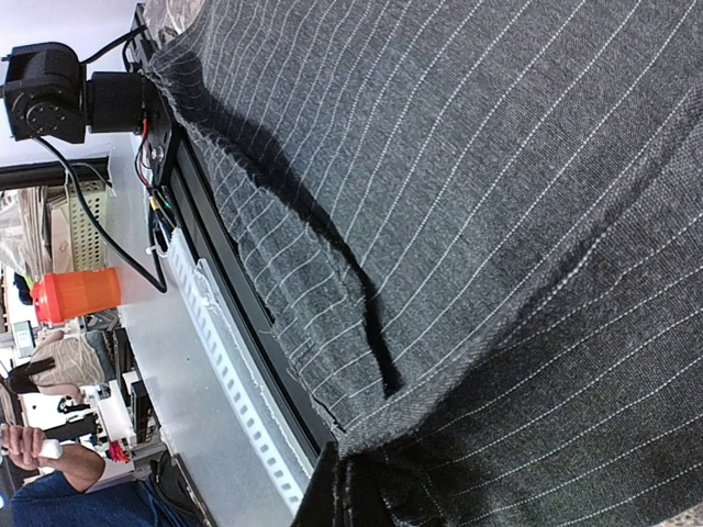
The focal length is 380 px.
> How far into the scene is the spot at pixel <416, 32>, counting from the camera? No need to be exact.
The camera is 0.10 m from the spot at pixel <416, 32>.
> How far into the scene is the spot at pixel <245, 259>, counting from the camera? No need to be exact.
The camera is 0.19 m from the spot at pixel <245, 259>.
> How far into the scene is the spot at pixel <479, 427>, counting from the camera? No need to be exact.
The camera is 0.11 m from the spot at pixel <479, 427>.
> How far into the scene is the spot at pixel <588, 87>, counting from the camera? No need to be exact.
The camera is 0.07 m from the spot at pixel <588, 87>.
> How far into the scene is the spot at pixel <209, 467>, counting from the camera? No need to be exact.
The camera is 0.37 m from the spot at pixel <209, 467>.
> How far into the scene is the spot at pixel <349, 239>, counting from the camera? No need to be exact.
The camera is 0.14 m from the spot at pixel <349, 239>.
